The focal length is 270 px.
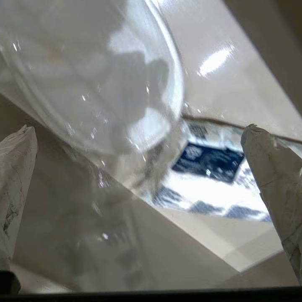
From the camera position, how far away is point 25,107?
0.225 m

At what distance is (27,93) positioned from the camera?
21.2cm

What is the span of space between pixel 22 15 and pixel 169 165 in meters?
0.173

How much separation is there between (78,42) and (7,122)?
3.74 inches

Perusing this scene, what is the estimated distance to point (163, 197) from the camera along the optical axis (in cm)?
28.6

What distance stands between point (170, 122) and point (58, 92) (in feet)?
0.311

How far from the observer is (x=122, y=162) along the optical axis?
0.883ft

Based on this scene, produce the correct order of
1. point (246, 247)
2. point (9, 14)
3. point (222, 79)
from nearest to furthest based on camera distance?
1. point (9, 14)
2. point (222, 79)
3. point (246, 247)

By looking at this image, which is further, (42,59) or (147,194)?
(147,194)

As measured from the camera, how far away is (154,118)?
0.227 metres

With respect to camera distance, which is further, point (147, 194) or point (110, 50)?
point (147, 194)

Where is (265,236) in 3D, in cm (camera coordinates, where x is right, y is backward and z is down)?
(14.6, -37.0, 11.0)

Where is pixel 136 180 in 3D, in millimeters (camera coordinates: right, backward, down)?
(-15, -285, 30)

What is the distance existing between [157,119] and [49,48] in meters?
0.100

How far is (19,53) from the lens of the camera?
0.633 ft

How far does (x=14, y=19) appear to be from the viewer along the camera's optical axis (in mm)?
179

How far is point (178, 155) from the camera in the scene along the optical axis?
10.15 inches
